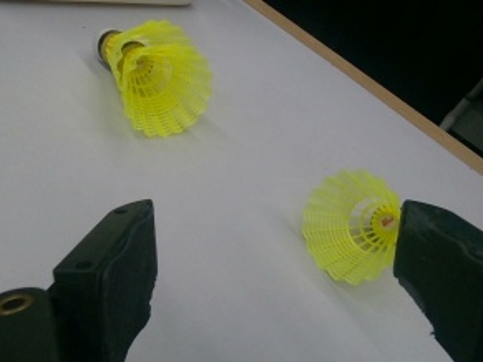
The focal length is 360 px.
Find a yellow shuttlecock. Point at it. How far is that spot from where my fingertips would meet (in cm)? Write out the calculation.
Where the fingertips would meet: at (273, 220), depth ≈ 11.2 cm
Yellow shuttlecock: at (151, 57), depth ≈ 26.7 cm
Ahead = object depth - fingertip depth = 26.7 - 11.2 = 15.5 cm
Right of the fingertips ≈ -7.8 cm
Down from the fingertips ≈ -11.2 cm
Straight-line distance = sqrt(ahead^2 + right^2 + down^2) = sqrt(15.5^2 + (-7.8)^2 + (-11.2)^2) = 20.7 cm
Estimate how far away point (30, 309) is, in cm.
6.1
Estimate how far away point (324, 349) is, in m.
0.187
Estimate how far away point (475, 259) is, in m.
0.072
